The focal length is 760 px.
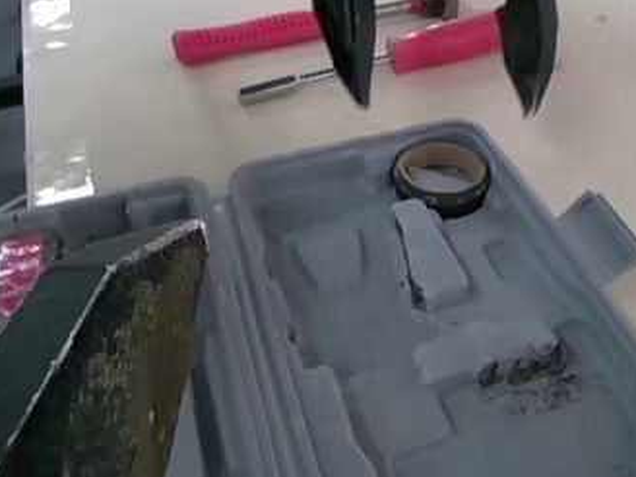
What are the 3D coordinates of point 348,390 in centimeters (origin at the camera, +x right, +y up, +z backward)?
(1.0, -5.1, -26.0)

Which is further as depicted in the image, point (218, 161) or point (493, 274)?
point (218, 161)

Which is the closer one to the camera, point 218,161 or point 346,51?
point 346,51

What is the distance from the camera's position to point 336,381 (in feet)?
0.861

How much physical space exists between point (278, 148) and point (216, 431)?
0.552 ft

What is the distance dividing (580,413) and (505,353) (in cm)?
3.1

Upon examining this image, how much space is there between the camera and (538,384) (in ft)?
0.837

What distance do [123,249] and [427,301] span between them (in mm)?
207

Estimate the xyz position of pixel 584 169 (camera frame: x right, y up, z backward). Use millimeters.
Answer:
(124, 32, -345)

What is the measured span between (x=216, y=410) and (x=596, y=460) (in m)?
0.122

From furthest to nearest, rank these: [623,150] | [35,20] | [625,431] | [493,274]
[35,20] → [623,150] → [493,274] → [625,431]

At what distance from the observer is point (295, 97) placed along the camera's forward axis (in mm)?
412

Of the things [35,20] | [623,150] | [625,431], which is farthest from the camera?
[35,20]

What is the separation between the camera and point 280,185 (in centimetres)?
33.7

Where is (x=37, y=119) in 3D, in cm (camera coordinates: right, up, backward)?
(-15.0, 6.5, -42.5)

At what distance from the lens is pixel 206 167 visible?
0.374 meters

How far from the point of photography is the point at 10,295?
29.6cm

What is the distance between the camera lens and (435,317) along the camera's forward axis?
28.0 cm

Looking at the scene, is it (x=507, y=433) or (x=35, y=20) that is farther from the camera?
(x=35, y=20)

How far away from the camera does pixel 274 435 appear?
0.785 ft

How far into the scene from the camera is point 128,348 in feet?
0.251

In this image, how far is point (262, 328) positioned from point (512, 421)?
0.091 metres

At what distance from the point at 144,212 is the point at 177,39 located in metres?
0.158
